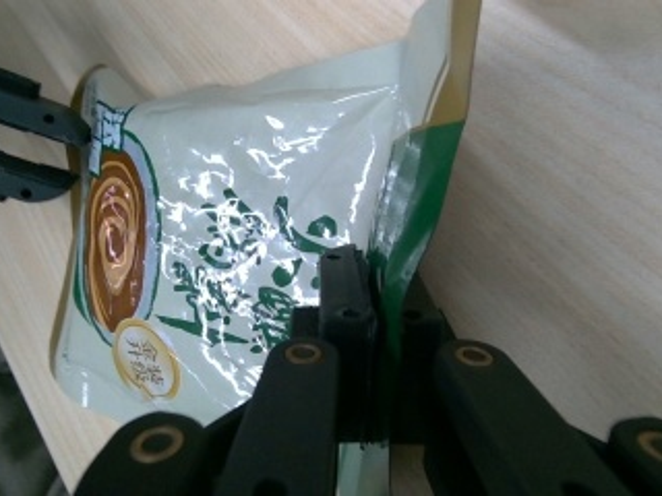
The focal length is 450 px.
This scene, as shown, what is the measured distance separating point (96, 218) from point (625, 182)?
0.149 metres

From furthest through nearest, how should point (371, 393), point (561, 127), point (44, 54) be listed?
point (44, 54) > point (561, 127) > point (371, 393)

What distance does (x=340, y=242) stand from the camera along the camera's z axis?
12.3 cm

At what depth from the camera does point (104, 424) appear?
0.549 feet

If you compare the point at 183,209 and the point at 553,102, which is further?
the point at 183,209

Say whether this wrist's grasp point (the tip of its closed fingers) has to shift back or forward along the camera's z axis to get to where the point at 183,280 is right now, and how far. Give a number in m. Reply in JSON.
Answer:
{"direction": "forward", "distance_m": 0.023}

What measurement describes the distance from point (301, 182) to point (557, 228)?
0.215ft

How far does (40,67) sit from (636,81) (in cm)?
22.0

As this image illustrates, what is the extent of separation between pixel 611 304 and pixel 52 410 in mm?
202

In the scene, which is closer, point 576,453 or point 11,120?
point 576,453

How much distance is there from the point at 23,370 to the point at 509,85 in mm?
215

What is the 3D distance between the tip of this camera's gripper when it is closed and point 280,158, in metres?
0.040

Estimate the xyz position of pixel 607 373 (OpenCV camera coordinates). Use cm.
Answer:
(6.0, 2.7, 9.9)

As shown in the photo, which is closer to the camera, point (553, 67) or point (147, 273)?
point (553, 67)

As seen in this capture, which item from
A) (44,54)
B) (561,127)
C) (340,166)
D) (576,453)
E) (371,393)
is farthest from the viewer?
(44,54)

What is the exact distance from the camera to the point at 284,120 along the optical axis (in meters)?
0.128

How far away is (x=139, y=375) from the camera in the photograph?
149 mm

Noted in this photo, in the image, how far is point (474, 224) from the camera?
0.112m

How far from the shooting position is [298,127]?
12.7cm

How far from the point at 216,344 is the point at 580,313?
0.321 feet

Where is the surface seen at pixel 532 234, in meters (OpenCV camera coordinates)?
(0.047, -0.003, 0.106)

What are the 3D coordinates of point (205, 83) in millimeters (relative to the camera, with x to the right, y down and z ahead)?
(-42, -56, 150)

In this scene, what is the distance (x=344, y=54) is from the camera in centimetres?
12.7

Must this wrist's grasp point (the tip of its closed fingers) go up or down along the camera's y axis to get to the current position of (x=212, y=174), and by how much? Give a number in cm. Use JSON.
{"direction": "up", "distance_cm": 2.8}

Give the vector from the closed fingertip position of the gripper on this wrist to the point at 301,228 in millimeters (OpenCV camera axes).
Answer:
(-13, -12, 13)

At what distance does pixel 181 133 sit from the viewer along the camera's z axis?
0.436 ft

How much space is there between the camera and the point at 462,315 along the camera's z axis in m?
0.113
